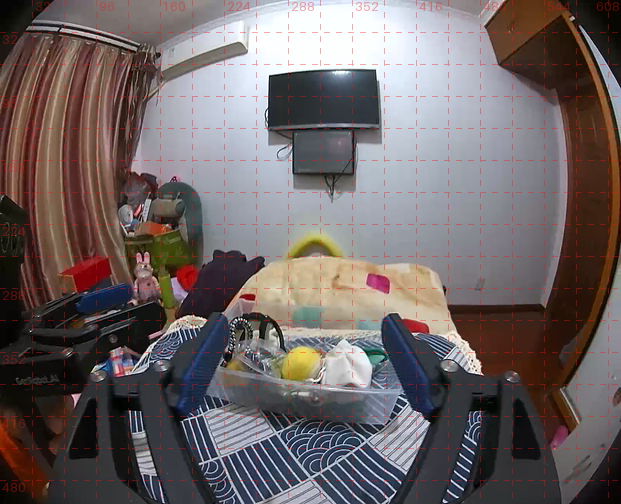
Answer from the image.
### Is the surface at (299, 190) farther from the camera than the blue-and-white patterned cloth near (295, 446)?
yes

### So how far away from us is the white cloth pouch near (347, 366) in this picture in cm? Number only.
22.2

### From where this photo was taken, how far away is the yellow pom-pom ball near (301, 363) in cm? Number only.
23.9

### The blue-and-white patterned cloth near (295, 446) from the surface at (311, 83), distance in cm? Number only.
170.4

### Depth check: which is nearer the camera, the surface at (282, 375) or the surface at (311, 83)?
surface at (282, 375)

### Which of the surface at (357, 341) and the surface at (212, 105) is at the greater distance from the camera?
surface at (212, 105)

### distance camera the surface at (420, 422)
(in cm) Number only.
20.3

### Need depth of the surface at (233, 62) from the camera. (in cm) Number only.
134.8

